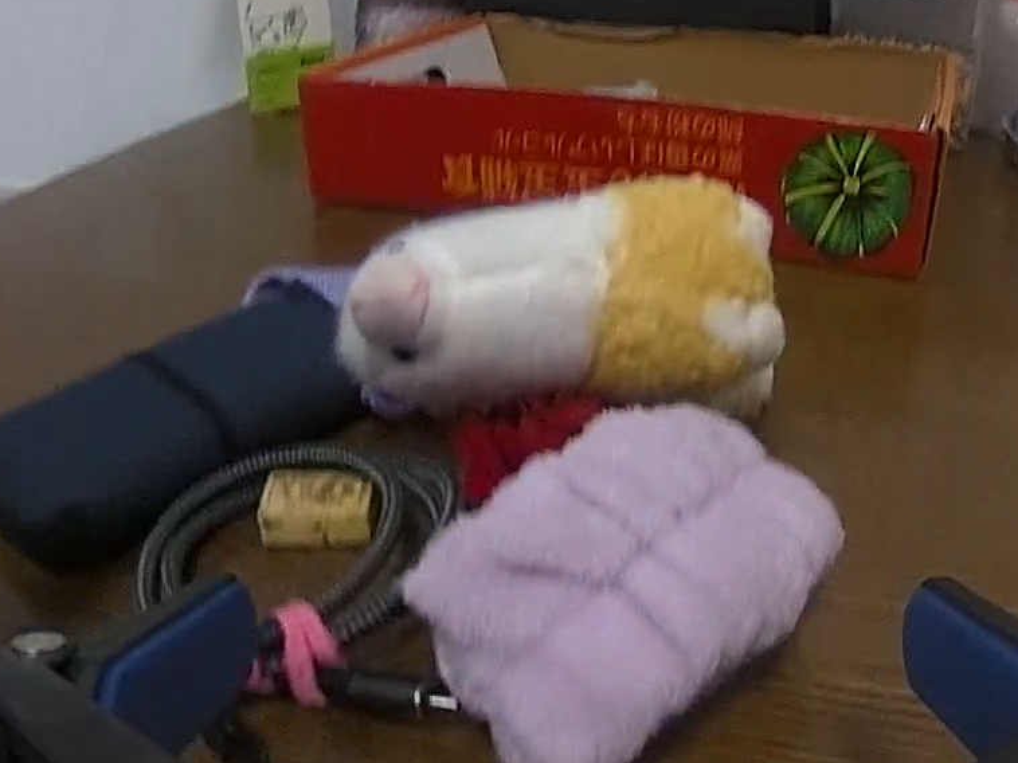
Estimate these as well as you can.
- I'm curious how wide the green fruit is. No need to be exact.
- 2 inches
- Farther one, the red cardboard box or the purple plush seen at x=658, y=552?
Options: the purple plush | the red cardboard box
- the red cardboard box
